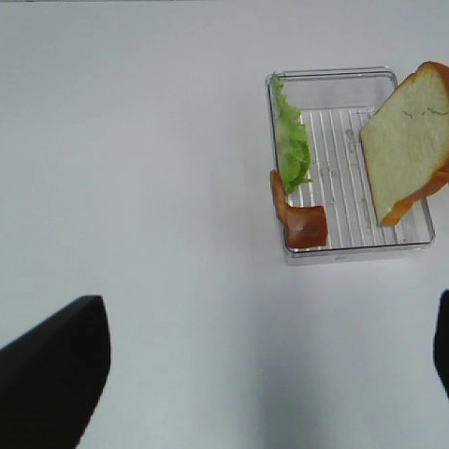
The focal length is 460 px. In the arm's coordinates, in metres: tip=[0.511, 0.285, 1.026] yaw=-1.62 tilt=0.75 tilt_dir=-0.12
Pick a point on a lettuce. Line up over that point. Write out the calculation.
Lettuce: at (292, 144)
Where the gripper would land: (240, 372)
Error right in the image ≈ 0.037 m
Error up in the image ≈ 0.184 m
Image right, in the arm's axes = (cos(yaw), sin(yaw)) = (cos(-1.62), sin(-1.62)) = (-0.049, -0.999)
Image up, in the arm's axes = (-sin(yaw), cos(yaw)) = (0.999, -0.049)
Move = error right × image right + error up × image up = 0.037 × (-0.049, -0.999) + 0.184 × (0.999, -0.049) = (0.182, -0.046) m
New position = tip + move = (0.511, 0.285) + (0.182, -0.046) = (0.693, 0.239) m
Distance to move = √(0.182² + (-0.046)²) = 0.188 m
Lined up to begin with (within 0.02 m)? 0.188 ≥ 0.02, so no
